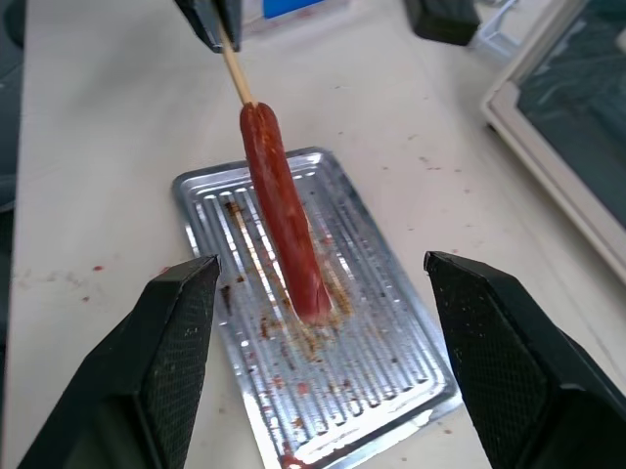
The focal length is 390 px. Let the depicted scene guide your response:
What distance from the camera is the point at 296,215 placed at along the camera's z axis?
0.18 m

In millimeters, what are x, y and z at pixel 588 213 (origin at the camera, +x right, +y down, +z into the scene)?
(245, -19, 330)

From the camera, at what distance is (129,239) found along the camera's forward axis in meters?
0.27

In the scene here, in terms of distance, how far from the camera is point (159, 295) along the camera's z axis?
0.237 feet

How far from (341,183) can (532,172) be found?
19.3cm

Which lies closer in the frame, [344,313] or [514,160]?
[344,313]

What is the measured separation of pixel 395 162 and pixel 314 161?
0.08 metres

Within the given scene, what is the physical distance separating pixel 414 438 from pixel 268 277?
0.14m

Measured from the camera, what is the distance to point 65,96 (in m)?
0.32

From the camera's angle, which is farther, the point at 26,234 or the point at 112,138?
the point at 112,138

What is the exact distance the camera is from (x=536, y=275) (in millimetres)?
327

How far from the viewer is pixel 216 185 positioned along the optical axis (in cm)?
29.8

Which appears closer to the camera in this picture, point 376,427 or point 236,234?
point 376,427

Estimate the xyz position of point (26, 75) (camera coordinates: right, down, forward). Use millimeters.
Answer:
(-239, -137, 326)

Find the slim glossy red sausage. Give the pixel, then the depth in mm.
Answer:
(281, 220), 180 mm

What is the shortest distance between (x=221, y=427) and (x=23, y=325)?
133 mm

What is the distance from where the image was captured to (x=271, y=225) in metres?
0.18

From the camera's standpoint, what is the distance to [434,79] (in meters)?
0.44
